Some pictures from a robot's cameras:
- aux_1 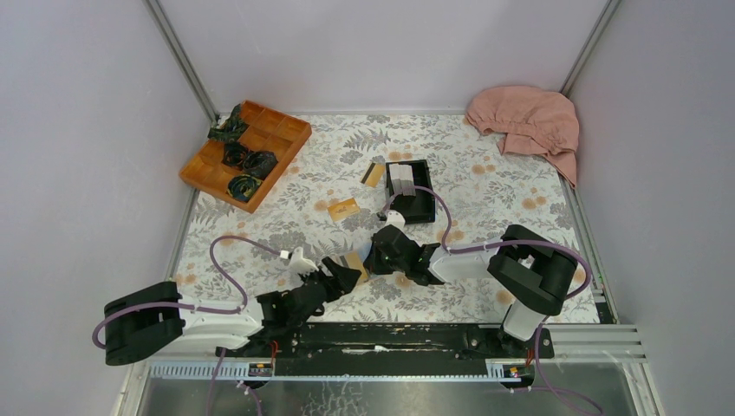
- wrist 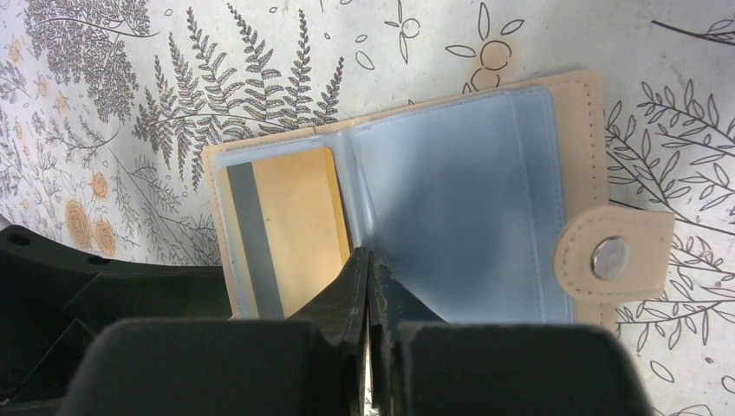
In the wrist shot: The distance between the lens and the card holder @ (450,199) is 134 millimetres.
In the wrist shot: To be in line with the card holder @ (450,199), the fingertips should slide 29 millimetres to the right.
